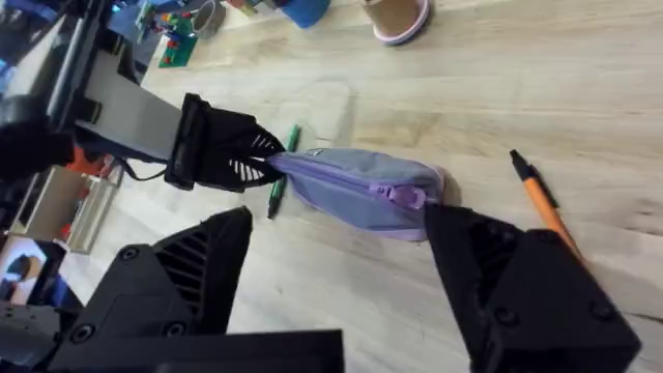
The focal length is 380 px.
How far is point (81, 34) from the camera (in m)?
0.302
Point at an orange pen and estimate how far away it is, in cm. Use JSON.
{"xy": [542, 198], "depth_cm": 32.4}
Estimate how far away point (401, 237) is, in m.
0.396
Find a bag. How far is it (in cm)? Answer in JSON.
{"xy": [371, 188], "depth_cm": 33.5}
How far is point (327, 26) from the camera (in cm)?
61.3
